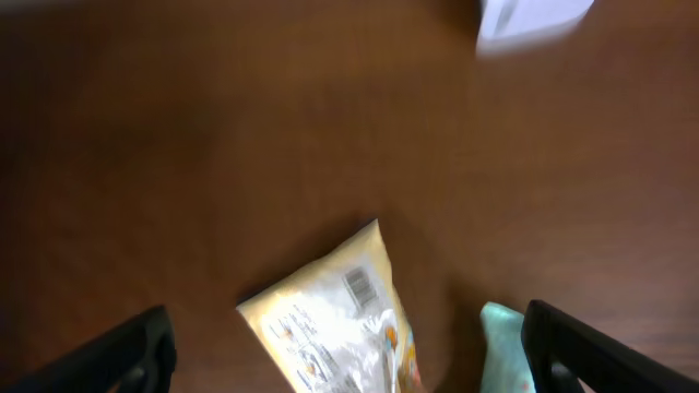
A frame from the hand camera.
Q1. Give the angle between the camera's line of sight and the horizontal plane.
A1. Around 79 degrees

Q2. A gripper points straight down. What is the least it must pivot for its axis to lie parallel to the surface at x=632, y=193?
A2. Around 90 degrees

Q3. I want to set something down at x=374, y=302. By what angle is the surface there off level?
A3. Around 14 degrees

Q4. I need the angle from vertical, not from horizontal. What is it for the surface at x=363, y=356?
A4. Around 69 degrees

